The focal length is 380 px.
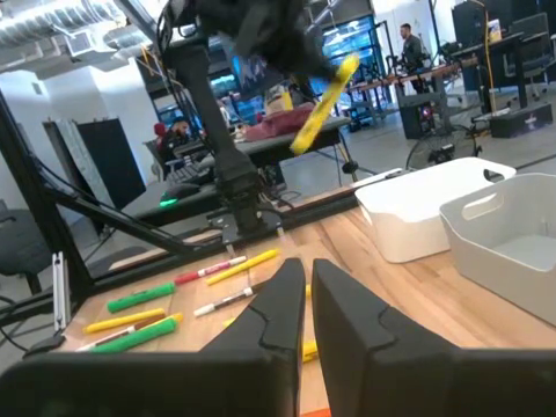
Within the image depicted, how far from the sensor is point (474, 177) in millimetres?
585

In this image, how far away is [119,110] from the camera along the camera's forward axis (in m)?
5.164

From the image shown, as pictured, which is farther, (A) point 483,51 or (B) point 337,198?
(A) point 483,51

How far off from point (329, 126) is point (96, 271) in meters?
0.711

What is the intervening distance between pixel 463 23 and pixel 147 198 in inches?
184.00

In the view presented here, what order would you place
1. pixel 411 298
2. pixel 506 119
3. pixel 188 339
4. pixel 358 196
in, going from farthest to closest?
pixel 506 119, pixel 358 196, pixel 188 339, pixel 411 298

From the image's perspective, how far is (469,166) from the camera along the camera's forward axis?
1.932 ft

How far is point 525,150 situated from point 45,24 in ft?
15.961

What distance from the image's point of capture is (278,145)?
3.487ft

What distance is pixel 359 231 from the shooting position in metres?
0.658

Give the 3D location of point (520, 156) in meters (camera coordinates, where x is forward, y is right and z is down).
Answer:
(3.266, 2.105, -0.447)

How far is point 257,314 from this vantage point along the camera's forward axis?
7.0cm

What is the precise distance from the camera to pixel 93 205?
71.3 cm

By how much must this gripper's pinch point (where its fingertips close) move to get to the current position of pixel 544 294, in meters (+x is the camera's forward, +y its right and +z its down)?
(0.205, 0.215, 0.053)

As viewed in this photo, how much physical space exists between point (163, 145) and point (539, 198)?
174.04 inches

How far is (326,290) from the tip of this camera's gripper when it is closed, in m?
0.024

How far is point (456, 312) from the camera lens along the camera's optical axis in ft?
1.263

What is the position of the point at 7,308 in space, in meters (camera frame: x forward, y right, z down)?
(0.761, -0.561, 0.208)

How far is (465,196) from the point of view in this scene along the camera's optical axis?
1.443 feet

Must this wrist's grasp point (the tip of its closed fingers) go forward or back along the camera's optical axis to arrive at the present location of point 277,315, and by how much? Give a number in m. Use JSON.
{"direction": "back", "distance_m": 0.040}

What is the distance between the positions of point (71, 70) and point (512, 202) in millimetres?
5700

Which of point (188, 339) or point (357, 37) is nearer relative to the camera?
point (188, 339)

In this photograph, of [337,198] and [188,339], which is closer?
[188,339]

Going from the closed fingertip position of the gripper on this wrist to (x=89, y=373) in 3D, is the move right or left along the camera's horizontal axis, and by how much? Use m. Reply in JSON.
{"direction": "left", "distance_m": 0.026}

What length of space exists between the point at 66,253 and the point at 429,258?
0.654 metres

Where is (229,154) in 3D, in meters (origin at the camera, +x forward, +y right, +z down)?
(0.734, -0.094, -0.105)

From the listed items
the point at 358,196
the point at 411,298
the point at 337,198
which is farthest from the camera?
the point at 337,198
